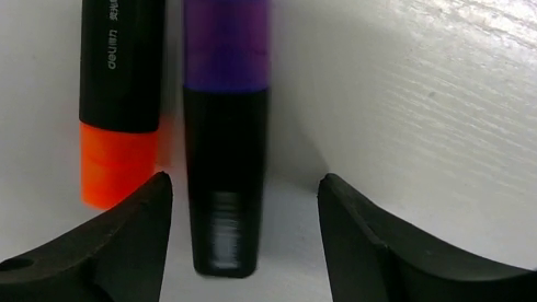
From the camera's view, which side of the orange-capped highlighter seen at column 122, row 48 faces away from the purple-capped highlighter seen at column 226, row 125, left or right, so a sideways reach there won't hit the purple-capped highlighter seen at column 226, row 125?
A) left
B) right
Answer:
A
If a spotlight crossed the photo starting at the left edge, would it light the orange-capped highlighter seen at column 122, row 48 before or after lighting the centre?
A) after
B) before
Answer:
B
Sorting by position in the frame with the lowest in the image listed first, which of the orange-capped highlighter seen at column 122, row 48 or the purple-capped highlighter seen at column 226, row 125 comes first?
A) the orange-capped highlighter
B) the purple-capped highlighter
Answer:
B
